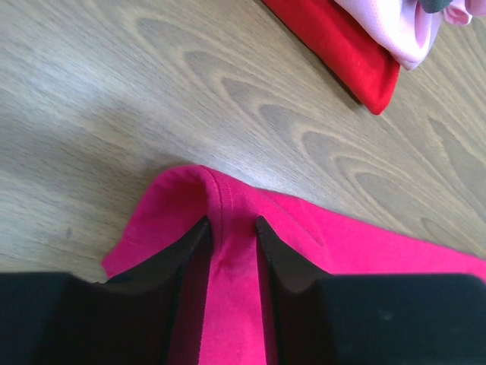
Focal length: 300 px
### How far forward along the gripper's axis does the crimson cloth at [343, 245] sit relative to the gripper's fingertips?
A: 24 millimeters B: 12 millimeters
A: 24 millimeters

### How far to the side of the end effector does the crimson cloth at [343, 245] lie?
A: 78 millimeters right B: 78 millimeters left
A: 78 millimeters right

